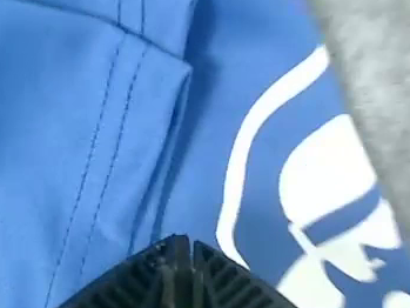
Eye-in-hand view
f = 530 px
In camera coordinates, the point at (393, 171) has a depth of 0.15 m.
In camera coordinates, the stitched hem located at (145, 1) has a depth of 0.13 m.
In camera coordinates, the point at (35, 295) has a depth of 0.14 m.
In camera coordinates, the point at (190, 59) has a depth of 0.13 m.
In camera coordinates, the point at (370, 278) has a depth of 0.15 m.
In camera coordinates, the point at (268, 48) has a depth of 0.14 m.
